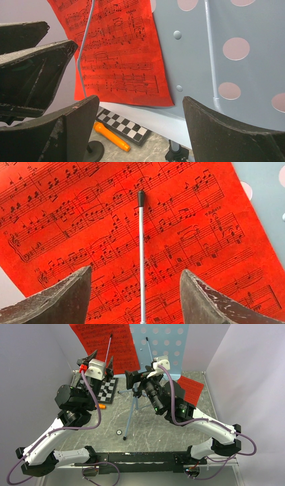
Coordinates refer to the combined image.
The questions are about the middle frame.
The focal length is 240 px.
**Question:** What is the true 3D distance from point (210, 234) to point (260, 192)? Use a full sentence.
**Answer:** Point (210, 234) and point (260, 192) sit about 0.053 m from each other.

**Question:** If you stretched a string from point (223, 199) straight to point (107, 306), how long would it be? Use a full sentence.
**Answer:** The direct distance between point (223, 199) and point (107, 306) works out to 0.137 m.

**Question:** How far is point (107, 306) from where the picture was taken? Use a full sentence.
**Answer:** The camera sees point (107, 306) at a depth of 0.216 m.

**Question:** Camera distance of point (167, 254)? Use a full sentence.
**Answer:** Looking through the camera, point (167, 254) is about 0.209 m away.

